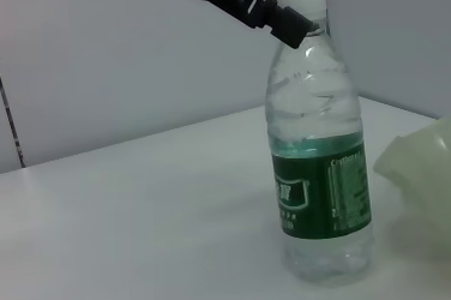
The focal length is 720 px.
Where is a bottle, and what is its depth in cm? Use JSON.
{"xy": [312, 97], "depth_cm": 42.9}
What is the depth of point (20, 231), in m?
0.636
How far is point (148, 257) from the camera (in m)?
0.549
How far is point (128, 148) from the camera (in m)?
0.833
